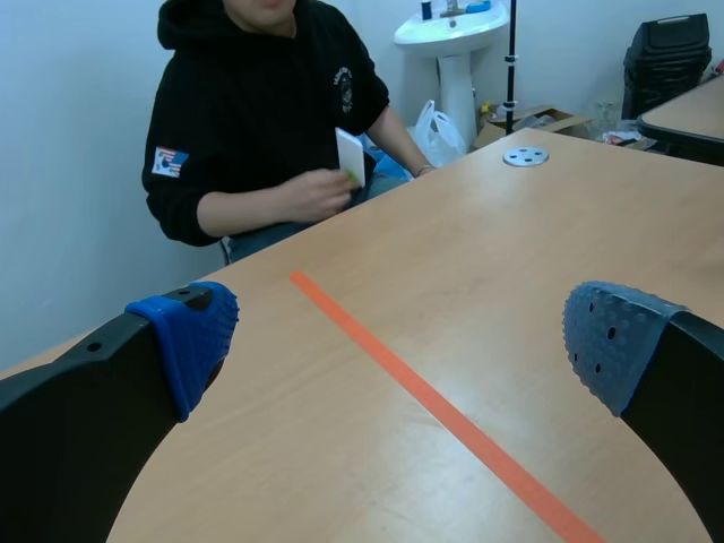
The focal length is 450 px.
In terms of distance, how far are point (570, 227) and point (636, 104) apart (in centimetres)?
194.4

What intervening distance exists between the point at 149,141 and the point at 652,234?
2.662 ft

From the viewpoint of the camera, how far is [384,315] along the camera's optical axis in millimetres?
505

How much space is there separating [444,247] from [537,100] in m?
2.18

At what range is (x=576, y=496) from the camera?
12.37 inches

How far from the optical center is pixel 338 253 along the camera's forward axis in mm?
624

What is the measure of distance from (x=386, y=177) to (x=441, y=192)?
0.43 meters

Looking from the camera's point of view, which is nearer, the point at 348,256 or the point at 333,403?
the point at 333,403

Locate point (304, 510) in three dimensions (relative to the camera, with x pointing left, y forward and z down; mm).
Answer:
(46, 338, 176)

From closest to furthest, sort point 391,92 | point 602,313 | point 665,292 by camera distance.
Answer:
1. point 602,313
2. point 665,292
3. point 391,92

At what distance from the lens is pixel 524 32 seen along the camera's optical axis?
7.245 ft

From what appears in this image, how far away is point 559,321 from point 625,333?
0.38m

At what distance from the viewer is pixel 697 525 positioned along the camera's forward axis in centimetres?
28.8

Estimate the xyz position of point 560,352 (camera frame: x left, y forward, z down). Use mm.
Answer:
(-185, 420, 68)

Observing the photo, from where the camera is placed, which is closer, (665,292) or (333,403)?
(333,403)

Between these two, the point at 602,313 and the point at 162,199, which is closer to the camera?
the point at 602,313

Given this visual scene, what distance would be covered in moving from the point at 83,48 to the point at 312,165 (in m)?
0.46

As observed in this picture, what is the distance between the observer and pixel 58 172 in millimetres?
815

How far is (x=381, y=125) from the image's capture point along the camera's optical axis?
3.480ft

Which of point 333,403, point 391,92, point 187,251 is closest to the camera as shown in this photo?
point 333,403

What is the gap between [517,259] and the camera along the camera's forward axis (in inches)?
21.53

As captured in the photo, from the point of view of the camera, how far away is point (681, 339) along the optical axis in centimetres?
8.2

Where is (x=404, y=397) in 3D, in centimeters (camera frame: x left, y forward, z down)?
(-3.6, 40.8, 10.7)
